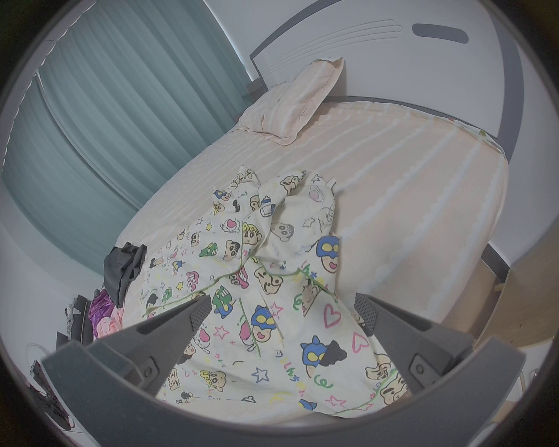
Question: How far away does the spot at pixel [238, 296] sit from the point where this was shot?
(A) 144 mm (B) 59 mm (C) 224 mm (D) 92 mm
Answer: C

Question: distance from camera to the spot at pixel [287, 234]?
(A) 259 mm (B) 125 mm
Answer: A

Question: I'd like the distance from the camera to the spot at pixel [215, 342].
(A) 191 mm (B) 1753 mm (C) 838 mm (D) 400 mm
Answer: A

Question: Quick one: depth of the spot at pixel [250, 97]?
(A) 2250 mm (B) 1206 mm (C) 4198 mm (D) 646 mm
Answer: B

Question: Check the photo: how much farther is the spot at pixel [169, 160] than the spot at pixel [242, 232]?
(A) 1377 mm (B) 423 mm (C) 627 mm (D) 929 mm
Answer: D

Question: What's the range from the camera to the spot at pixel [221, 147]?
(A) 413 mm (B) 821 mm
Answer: B

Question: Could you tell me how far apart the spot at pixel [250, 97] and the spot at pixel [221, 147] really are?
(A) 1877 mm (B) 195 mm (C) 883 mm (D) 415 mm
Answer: C

